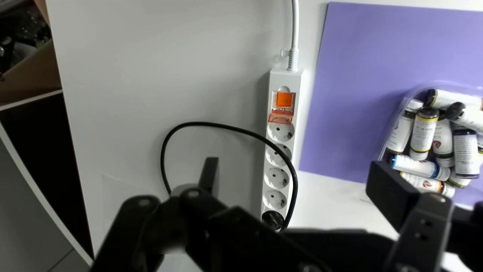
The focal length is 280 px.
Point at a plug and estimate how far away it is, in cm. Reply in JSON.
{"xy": [272, 219], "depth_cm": 49.5}
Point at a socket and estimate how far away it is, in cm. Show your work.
Position in the image: (277, 178)
Edges: (264, 176), (289, 180)
Apparent span = √((289 - 264)² + (180 - 176)²) = 25 px
Physical span ≈ 4.2 cm
Depth = focal length × physical span / apparent span = 280 × 4.2 / 25 = 47.0 cm
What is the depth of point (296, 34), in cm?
38.5
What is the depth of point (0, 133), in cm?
87.0
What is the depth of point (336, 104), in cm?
41.3
